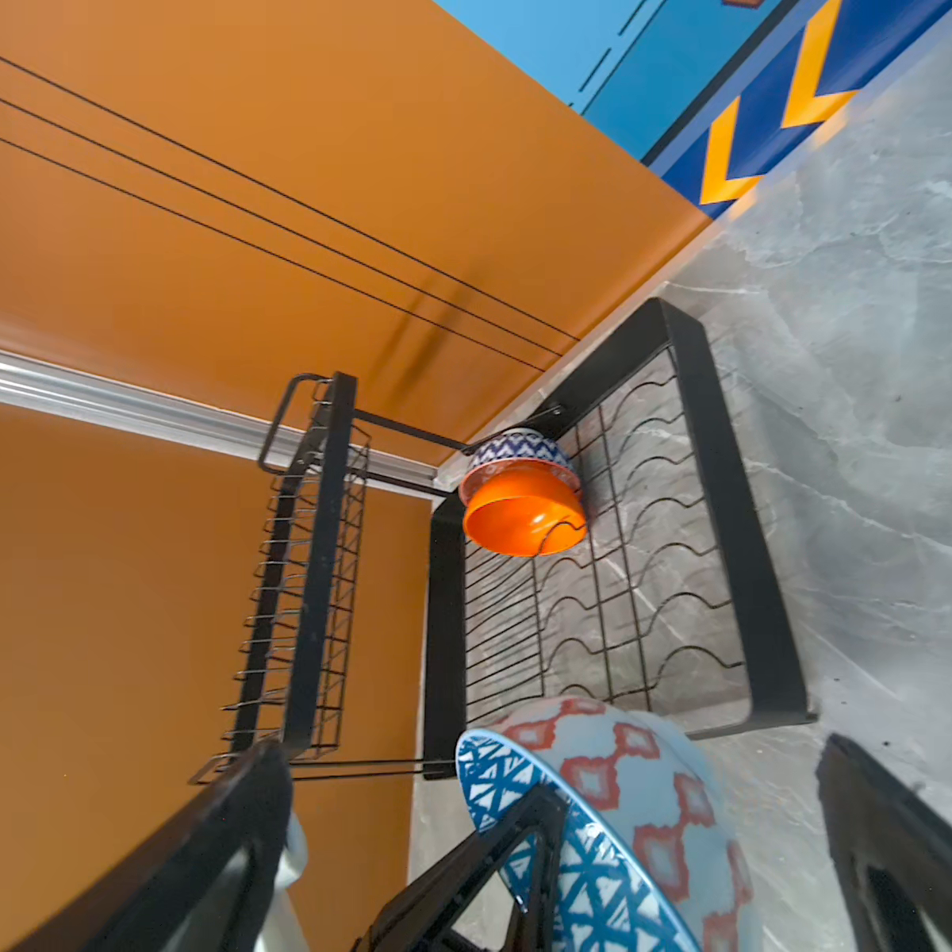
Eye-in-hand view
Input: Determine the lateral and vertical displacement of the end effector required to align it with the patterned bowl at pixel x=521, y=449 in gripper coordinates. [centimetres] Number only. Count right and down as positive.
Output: (-2.2, 11.7)
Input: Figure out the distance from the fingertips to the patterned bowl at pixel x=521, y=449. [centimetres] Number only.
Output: 38.5
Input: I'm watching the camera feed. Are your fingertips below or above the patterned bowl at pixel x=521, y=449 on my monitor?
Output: below
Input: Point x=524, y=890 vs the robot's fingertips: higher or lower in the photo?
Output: lower
